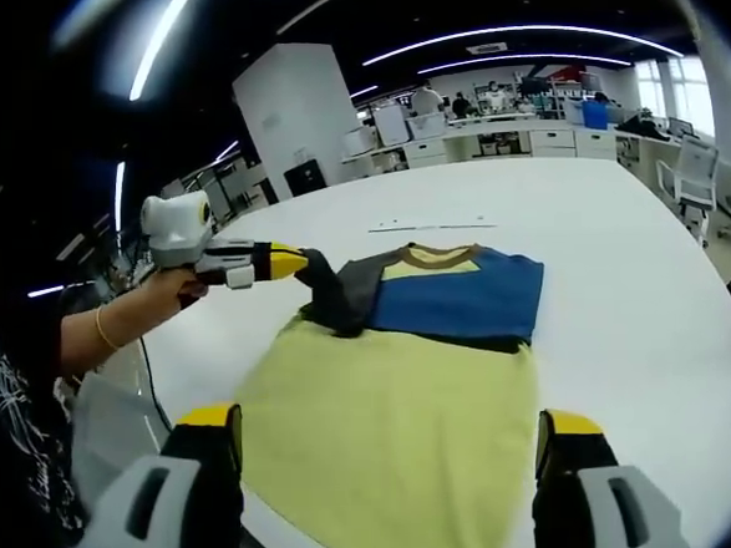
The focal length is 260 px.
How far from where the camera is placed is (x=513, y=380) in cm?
19.5

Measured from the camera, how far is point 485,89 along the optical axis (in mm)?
4337

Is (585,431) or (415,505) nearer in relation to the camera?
(585,431)

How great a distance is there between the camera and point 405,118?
206.5cm

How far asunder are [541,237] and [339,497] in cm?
45.3

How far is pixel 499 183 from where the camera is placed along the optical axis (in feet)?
2.068

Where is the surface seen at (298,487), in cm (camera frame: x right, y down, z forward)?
(-6.5, 18.9, 17.2)

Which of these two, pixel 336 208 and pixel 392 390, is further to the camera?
pixel 336 208

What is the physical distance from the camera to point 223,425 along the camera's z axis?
0.075 m

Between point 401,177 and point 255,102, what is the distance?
9.046 ft

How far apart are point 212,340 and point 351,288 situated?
305 mm

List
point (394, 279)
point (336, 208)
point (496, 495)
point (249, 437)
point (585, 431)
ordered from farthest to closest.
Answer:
point (336, 208)
point (394, 279)
point (249, 437)
point (496, 495)
point (585, 431)

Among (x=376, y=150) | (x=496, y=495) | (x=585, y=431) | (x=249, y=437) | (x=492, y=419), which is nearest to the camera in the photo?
(x=585, y=431)

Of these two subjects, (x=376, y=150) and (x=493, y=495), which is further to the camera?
(x=376, y=150)

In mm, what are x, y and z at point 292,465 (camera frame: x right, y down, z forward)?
(-74, 180, 195)

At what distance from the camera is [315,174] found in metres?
2.701

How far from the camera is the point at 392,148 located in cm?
225.6

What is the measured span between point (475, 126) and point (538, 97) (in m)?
3.240

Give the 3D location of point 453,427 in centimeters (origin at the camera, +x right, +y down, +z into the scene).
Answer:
(7.2, 12.8, 18.2)

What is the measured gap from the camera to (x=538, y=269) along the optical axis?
0.295 metres

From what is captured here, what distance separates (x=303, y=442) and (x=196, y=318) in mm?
521

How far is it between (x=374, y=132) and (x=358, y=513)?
2757mm

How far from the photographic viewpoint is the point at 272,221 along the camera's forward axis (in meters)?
1.173
